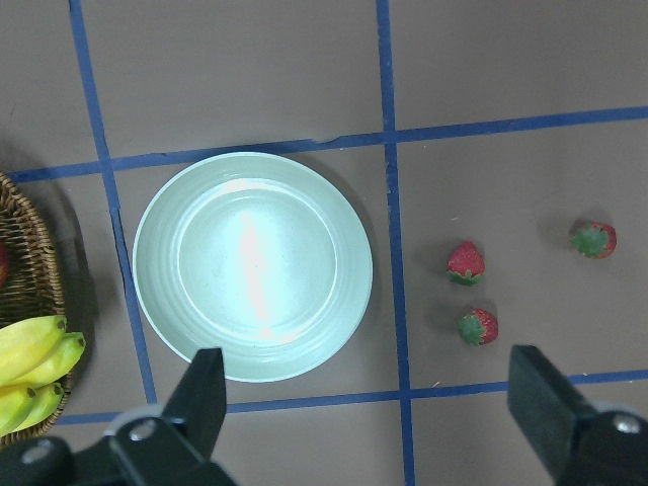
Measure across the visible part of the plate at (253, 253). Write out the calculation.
Real span ≈ 19.7 cm
Edges: (142, 219), (363, 312)
Span in pixels = √((363 - 142)² + (312 - 219)²) = 240 px
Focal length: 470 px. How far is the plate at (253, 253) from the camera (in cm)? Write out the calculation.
Distance from the camera = focal length · real span / span in pixels = 470 · 19.7 / 240 = 38.6 cm
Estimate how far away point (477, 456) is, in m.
0.459
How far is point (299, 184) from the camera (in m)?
0.386
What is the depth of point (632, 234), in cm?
40.6
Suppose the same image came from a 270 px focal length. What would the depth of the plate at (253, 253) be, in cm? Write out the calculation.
Distance from the camera = focal length · real span / span in pixels = 270 · 19.7 / 240 = 22.2 cm
